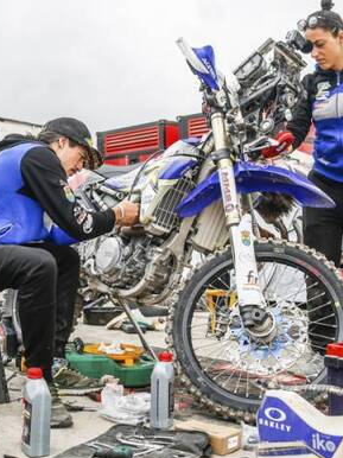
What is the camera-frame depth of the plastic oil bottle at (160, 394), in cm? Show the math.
Edge pixels: (163, 351), (160, 429)
Physical size parallel to the image plane ≈ 31.9 cm
Size in pixels = √((163 − 160)² + (429 − 351)²) = 78 px
Focal length ≈ 630 px
Depth = focal length × physical size ÷ size in pixels = 630 × 31.9 ÷ 78 = 257.7 cm
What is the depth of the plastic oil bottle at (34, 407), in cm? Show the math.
Edge pixels: (37, 368), (35, 457)
Physical size parallel to the image plane ≈ 31.9 cm
Size in pixels = √((37 − 35)² + (457 − 368)²) = 89 px
Depth = focal length × physical size ÷ size in pixels = 630 × 31.9 ÷ 89 = 225.8 cm
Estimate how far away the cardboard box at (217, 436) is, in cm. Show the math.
Edge pixels: (173, 428), (242, 443)
Physical size parallel to the image plane ≈ 26.0 cm
Size in pixels = √((242 − 173)² + (443 − 428)²) = 71 px
Depth = focal length × physical size ÷ size in pixels = 630 × 26.0 ÷ 71 = 230.7 cm
